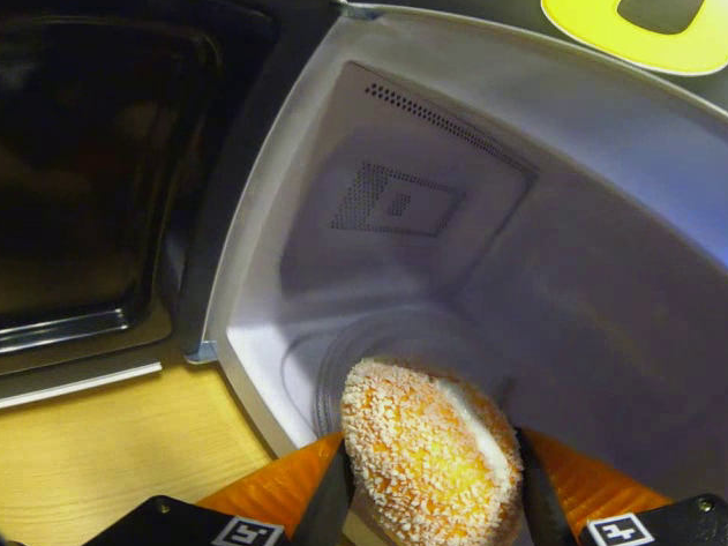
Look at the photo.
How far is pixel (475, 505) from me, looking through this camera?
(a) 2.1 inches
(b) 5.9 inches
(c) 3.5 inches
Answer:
(c)
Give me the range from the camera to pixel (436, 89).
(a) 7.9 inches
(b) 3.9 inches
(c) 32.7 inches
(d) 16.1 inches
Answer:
(b)
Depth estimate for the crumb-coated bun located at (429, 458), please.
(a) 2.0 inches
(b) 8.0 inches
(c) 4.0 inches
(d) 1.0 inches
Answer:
(c)
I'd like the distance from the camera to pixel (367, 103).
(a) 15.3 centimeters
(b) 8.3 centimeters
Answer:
(a)
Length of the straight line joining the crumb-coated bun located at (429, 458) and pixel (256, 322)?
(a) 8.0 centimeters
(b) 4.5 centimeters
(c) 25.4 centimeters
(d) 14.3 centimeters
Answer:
(d)
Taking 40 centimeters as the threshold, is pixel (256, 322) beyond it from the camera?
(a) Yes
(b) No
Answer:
(b)
